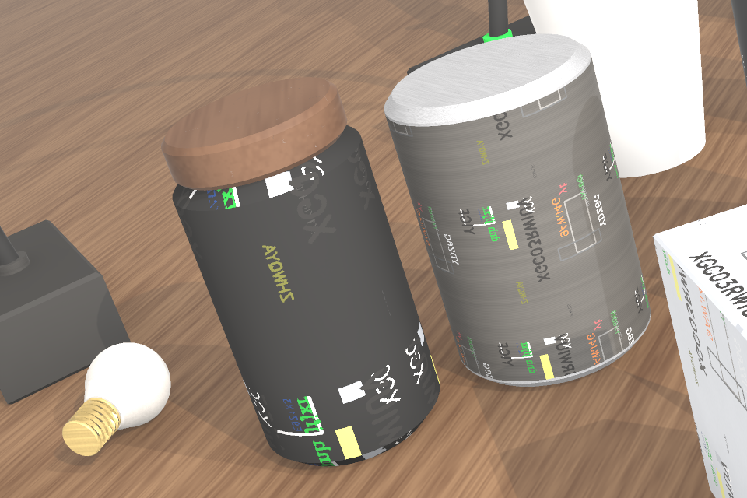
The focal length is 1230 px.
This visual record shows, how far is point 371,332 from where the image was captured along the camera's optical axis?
0.412m

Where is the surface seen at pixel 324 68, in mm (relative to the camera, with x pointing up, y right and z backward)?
(137, -37, -938)

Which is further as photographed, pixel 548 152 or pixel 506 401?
pixel 506 401

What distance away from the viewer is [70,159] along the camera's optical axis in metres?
0.918

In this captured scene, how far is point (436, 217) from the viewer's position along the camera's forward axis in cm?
42.4

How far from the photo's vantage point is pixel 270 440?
442 millimetres

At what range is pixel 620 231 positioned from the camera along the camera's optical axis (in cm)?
43.0

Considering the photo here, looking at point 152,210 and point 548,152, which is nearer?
point 548,152

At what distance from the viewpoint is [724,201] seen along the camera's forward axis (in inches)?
20.97

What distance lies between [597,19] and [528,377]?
0.186m

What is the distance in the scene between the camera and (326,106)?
0.394 m

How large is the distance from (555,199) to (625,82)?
0.552 ft

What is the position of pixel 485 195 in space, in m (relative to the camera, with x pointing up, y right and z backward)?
(0.018, 0.037, -0.408)

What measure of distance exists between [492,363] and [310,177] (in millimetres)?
104

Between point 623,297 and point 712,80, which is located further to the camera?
point 712,80

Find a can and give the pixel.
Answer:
(521,208)

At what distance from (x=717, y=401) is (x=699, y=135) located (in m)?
0.290

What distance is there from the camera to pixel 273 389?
420mm
